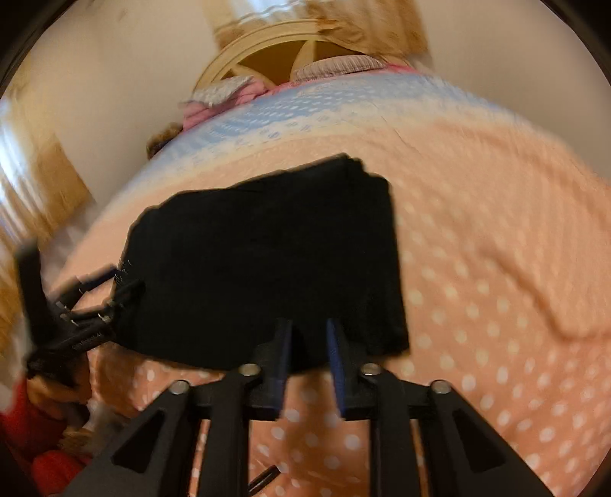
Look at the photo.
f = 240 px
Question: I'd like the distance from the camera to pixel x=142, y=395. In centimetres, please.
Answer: 14.4 centimeters

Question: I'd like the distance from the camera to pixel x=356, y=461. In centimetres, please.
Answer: 9.1 centimeters

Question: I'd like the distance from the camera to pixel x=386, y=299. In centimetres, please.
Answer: 12.7 centimeters

